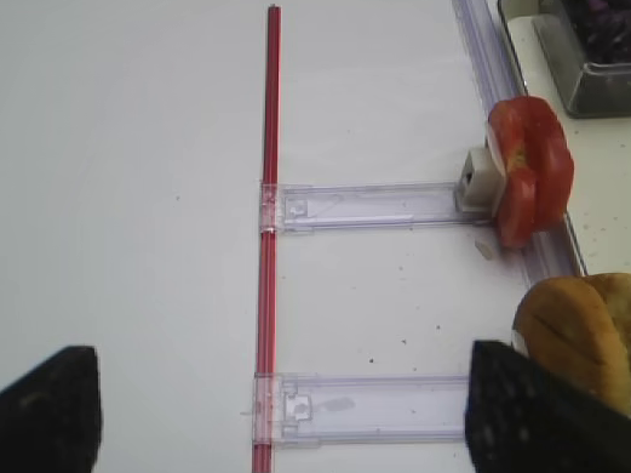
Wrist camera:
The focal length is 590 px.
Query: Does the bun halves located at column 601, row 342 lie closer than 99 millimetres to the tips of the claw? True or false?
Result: False
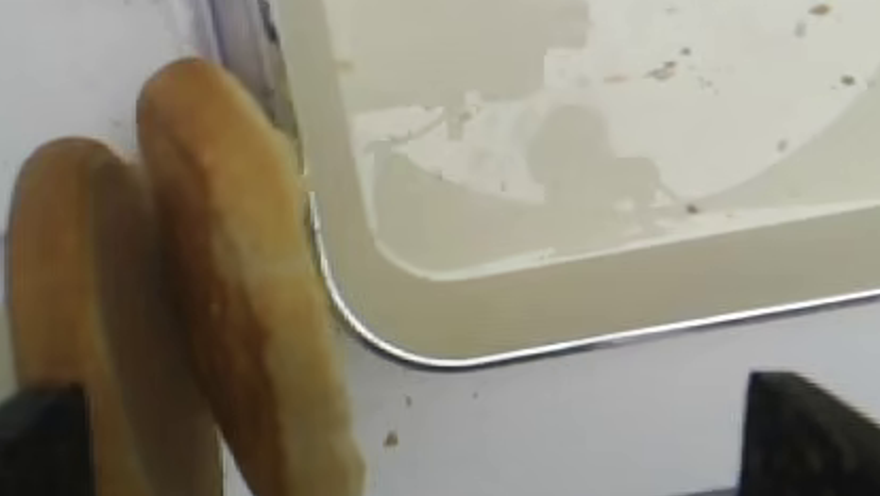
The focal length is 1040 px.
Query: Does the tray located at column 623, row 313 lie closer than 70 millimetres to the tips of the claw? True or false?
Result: False
